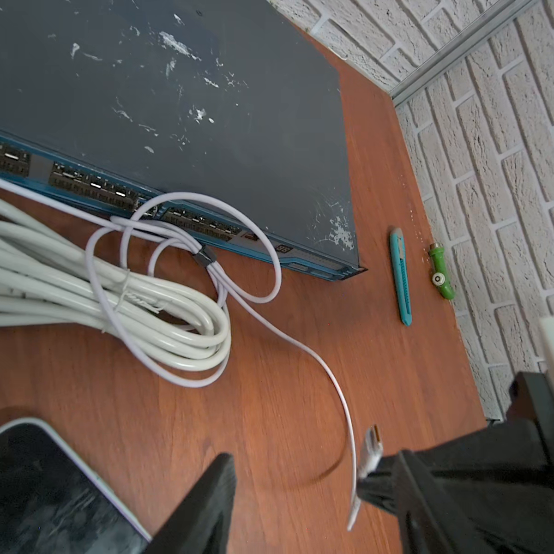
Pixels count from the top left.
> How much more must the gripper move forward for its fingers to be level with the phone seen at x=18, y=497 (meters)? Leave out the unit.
0.029
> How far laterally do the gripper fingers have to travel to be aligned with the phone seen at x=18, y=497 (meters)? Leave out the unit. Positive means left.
0.148
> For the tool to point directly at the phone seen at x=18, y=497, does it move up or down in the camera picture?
down
